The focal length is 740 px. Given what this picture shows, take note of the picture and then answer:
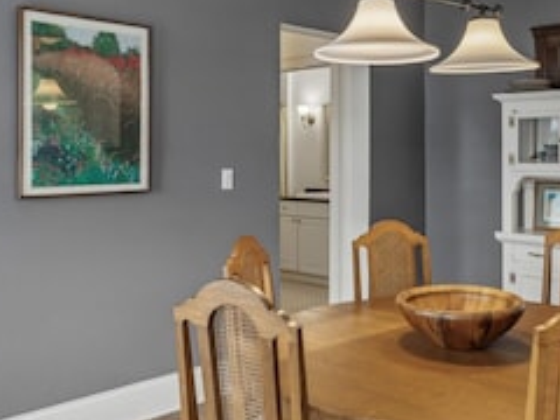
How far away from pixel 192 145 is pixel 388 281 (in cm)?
126

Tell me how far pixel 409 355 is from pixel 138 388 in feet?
6.17

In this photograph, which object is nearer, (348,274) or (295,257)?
(348,274)

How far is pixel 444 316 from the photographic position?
2.17 metres

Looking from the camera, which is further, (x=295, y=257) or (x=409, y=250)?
(x=295, y=257)

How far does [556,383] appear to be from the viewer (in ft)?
5.48

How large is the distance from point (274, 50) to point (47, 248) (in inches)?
65.9

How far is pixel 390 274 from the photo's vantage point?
10.8ft

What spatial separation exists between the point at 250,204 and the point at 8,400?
1538 millimetres

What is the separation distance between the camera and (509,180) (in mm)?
4406

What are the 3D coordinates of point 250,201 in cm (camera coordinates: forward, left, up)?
(416, 15, 6)

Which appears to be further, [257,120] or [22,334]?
[257,120]

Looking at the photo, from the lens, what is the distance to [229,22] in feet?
13.0

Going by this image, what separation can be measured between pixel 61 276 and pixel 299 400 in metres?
1.99

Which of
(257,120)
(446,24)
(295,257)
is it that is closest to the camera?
(257,120)

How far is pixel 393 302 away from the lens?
2.97 metres

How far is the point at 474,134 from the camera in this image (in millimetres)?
4940

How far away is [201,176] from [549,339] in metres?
2.59

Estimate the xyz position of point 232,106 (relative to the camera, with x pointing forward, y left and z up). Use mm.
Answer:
(4008, 253, 572)

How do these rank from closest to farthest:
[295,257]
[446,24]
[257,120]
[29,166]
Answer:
[29,166], [257,120], [446,24], [295,257]

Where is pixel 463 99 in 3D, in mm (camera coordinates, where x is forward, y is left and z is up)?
(4990, -1274, 772)

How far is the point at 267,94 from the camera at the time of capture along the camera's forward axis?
4.17 m

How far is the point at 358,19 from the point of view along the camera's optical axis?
222 centimetres
